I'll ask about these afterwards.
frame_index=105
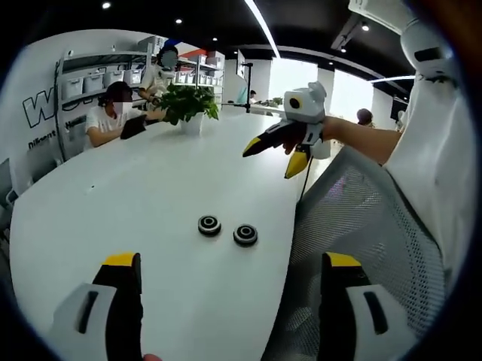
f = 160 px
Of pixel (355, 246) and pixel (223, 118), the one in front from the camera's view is pixel (355, 246).
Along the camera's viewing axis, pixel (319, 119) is 25.2 centimeters out.
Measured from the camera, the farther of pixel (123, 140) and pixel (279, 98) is pixel (279, 98).
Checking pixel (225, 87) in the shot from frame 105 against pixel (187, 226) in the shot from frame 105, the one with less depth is pixel (187, 226) in the shot from frame 105.
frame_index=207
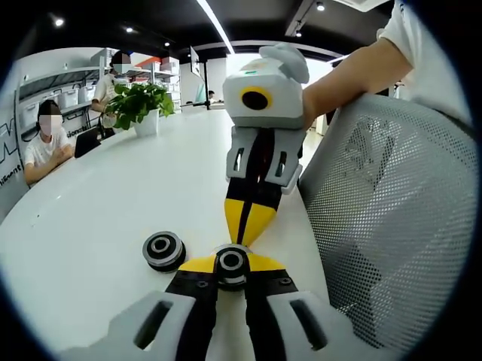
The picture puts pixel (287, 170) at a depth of 14.0 centimeters.
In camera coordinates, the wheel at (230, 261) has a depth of 11.9 centimeters.
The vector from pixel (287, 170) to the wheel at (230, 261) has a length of 9.4 centimeters.
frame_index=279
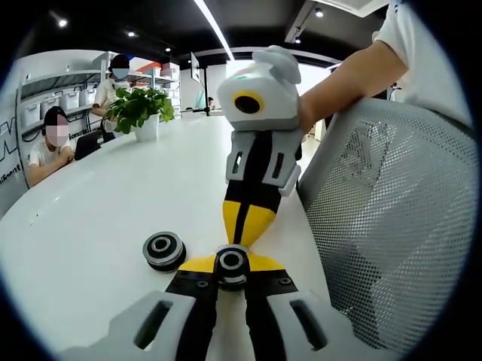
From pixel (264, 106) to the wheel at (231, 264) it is 13.4 centimeters.
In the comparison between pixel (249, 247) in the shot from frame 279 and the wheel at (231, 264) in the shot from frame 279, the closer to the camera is the wheel at (231, 264) in the shot from frame 279.
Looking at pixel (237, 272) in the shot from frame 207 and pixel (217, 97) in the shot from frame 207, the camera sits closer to pixel (237, 272) in the shot from frame 207.
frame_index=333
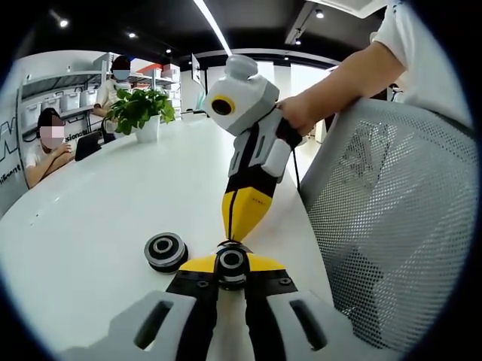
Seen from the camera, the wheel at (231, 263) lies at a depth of 12.1 centimeters.
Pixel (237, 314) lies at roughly 9.1 centimeters from the camera.
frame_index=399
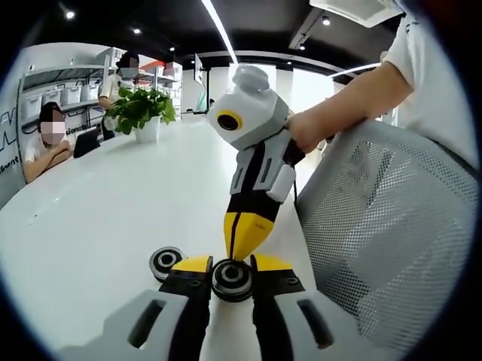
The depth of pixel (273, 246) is 18.6 centimeters.
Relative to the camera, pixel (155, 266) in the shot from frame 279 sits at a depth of 11.8 centimeters.
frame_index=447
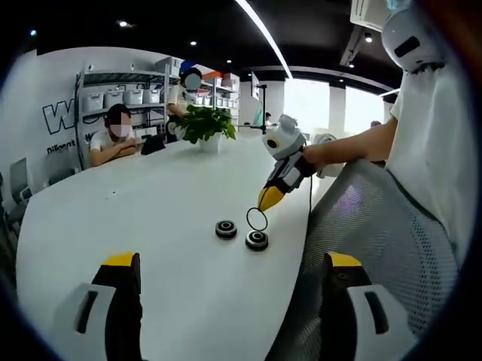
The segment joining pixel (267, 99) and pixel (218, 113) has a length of 536.4 centimeters.
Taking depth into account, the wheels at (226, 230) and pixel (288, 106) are 589.4 centimeters apart.
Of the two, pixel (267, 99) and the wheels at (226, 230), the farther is pixel (267, 99).
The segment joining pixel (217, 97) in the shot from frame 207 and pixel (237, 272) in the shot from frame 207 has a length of 588.8 centimeters.
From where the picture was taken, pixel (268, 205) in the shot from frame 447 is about 27.4 centimeters away.
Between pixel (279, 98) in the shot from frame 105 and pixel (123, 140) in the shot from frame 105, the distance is 433.7 centimeters.
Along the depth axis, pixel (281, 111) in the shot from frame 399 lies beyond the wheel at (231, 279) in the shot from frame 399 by 2.4 centimeters.
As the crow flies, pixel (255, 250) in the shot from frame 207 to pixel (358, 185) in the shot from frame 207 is 14.3 centimeters.
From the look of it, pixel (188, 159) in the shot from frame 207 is 36.5 centimeters from the camera.
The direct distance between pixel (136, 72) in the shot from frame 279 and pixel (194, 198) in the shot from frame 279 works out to 353.6 centimeters.
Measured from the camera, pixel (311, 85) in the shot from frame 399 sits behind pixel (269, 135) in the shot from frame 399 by 440.9 centimeters.
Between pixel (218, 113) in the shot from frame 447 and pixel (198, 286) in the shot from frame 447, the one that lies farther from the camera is pixel (218, 113) in the shot from frame 447.
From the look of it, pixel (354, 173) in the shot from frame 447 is 27.7 centimeters from the camera.
